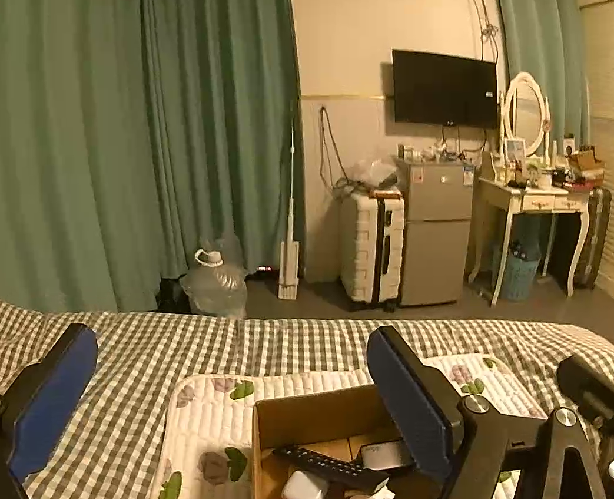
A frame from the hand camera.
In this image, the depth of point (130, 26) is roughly 162 cm.
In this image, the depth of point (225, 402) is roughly 49 cm.
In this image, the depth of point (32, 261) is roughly 97 cm.
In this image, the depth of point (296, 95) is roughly 200 cm.
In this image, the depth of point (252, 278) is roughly 237 cm.
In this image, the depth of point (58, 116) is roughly 104 cm.
